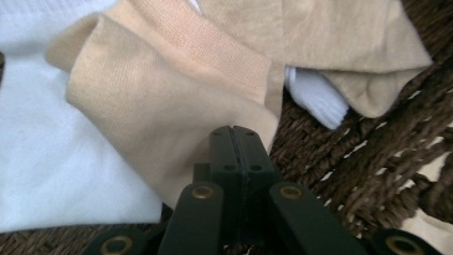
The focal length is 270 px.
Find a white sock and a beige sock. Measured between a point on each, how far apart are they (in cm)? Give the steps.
White sock: pixel (314, 93), depth ≈ 15.0 cm
Beige sock: pixel (168, 81), depth ≈ 9.3 cm
Offset across the image ≈ 7.4 cm
Depth offset = 15.0 - 9.3 = 5.7 cm
Distance = √(offset across the image² + depth offset²) = √(7.4² + 5.7²) = 9.3 cm
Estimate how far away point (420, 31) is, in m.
0.18
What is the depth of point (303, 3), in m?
0.14
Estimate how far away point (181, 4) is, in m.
0.12
